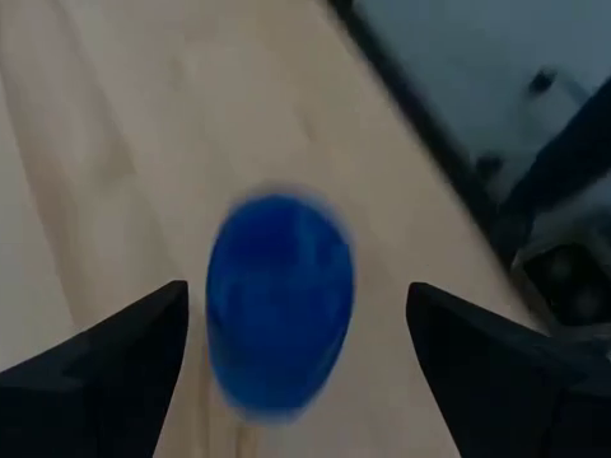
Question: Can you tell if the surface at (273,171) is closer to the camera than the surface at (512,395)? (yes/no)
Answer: no

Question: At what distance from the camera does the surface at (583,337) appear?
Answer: approximately 19.3 centimetres

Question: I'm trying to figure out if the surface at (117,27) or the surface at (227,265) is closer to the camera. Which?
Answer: the surface at (227,265)

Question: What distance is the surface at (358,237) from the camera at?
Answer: approximately 22.1 centimetres

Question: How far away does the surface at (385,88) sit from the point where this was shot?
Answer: approximately 26.3 centimetres

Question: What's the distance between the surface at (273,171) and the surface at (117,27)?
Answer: approximately 13.7 centimetres

